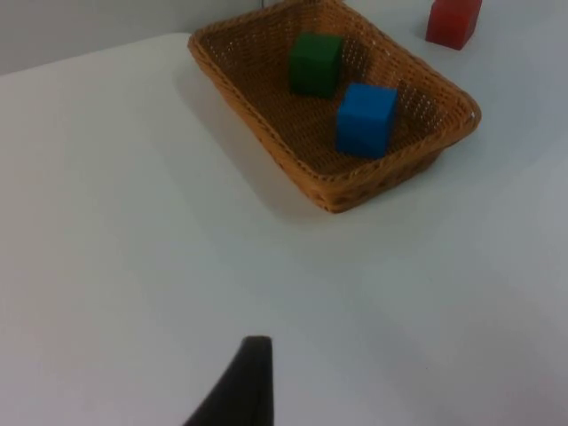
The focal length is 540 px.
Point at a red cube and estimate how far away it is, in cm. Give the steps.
Pixel: (453, 21)
Opposite edges: (430, 14), (475, 26)
Size in the image = √((475 - 430)² + (26 - 14)²) = 47 px
Real size ≈ 5.9 cm
Distance from the camera = focal length · real size / size in the image = 540 · 5.9 / 47 = 67.8 cm
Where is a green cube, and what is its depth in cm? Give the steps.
Pixel: (316, 52)
Opposite edges: (311, 95), (317, 34)
Size in the image = √((317 - 311)² + (95 - 34)²) = 61 px
Real size ≈ 6.7 cm
Distance from the camera = focal length · real size / size in the image = 540 · 6.7 / 61 = 59.3 cm
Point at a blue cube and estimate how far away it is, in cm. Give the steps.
Pixel: (366, 114)
Opposite edges: (359, 155), (370, 85)
Size in the image = √((370 - 359)² + (155 - 85)²) = 71 px
Real size ≈ 7.0 cm
Distance from the camera = focal length · real size / size in the image = 540 · 7.0 / 71 = 53.2 cm
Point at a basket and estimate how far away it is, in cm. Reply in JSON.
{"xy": [241, 52], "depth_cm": 64.6}
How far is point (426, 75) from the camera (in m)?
0.55
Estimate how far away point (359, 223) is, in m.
0.51
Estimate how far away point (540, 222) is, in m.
0.51
